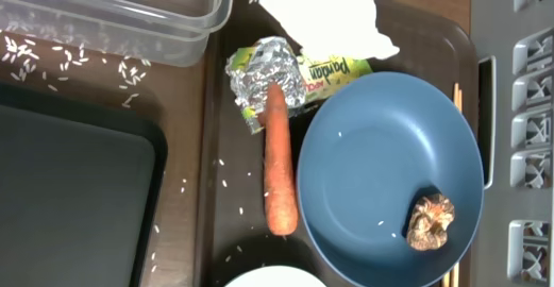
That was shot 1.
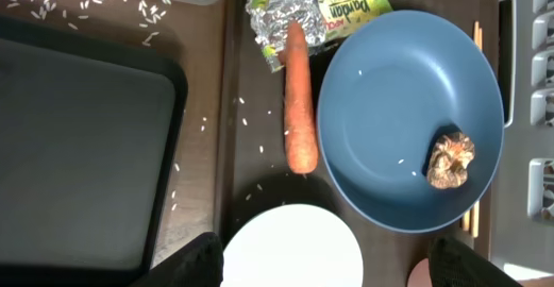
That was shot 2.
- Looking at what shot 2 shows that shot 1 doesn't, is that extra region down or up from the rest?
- Down.
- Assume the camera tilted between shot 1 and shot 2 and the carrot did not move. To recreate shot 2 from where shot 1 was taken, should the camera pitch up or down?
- Down.
